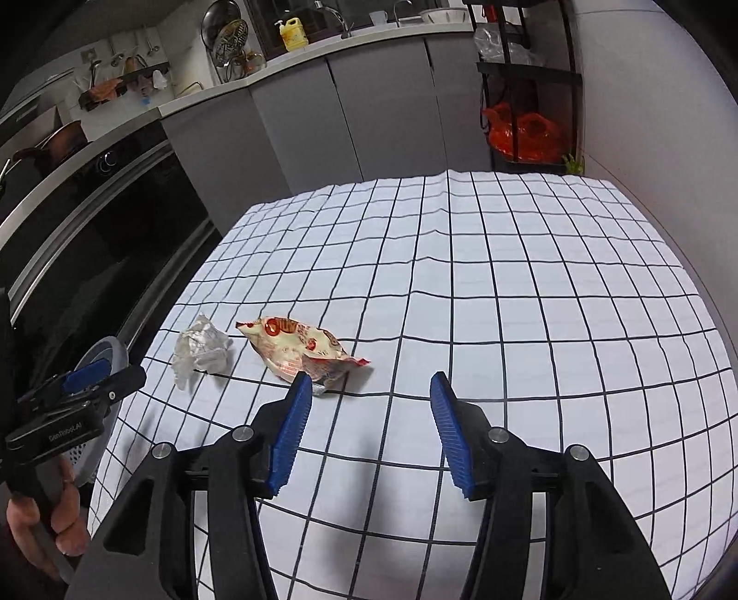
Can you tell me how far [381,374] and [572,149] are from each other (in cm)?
77.7

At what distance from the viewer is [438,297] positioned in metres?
0.238

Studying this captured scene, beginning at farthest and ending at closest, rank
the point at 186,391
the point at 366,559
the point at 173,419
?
the point at 186,391
the point at 173,419
the point at 366,559

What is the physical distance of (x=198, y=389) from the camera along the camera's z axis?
23.6 cm

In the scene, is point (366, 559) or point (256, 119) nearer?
point (366, 559)

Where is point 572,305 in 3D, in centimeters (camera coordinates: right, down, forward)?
(17.1, -0.8, 19.7)

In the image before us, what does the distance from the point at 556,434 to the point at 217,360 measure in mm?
277

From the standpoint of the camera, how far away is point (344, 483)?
6.13 inches

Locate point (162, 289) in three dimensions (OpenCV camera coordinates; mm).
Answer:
(-546, -68, 593)

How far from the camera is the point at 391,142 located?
944 mm

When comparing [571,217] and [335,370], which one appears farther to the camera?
[571,217]

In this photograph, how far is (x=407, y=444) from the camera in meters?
0.165

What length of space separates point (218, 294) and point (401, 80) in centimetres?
94.6

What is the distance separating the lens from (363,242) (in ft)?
1.051

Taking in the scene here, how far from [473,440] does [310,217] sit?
0.391m

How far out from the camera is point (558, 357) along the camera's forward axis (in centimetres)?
17.3

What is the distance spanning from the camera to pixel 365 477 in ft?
0.512

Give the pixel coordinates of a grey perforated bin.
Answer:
[120,355]
